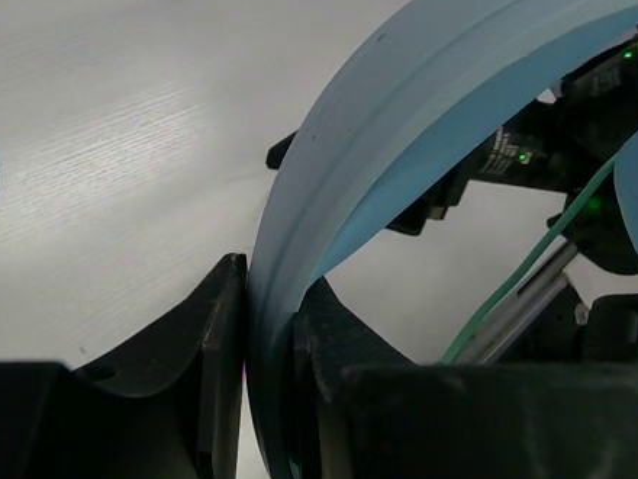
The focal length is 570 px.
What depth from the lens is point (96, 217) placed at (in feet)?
1.44

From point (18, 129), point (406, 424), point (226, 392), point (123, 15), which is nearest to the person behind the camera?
point (406, 424)

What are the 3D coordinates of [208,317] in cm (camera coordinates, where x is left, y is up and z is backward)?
(2.0, -1.4, -10.1)

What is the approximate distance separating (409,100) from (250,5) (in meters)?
0.52

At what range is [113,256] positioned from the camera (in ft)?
1.44

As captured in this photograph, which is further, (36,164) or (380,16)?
(380,16)

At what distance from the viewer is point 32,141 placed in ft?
1.40

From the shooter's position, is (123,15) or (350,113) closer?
(350,113)

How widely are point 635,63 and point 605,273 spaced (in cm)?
50.2

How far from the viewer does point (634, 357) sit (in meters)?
0.50

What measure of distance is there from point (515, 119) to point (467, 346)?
32.2cm

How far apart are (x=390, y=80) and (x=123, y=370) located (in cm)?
6.2

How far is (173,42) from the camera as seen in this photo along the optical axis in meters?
0.50

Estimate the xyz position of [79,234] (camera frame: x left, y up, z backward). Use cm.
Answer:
(18.5, 0.4, -42.8)

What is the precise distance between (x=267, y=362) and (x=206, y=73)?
1.482 ft

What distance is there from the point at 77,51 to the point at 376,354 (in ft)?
1.52

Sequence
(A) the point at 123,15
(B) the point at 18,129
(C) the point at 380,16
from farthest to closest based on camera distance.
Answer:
(C) the point at 380,16, (A) the point at 123,15, (B) the point at 18,129

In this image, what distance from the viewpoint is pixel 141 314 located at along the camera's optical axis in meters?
0.44

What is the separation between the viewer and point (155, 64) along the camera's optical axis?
490 millimetres

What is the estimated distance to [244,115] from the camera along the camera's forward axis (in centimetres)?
52.4

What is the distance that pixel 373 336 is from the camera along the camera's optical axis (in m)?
0.09

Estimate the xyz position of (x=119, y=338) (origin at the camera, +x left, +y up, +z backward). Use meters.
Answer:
(0.152, -0.075, -0.428)

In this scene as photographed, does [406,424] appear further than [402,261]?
No
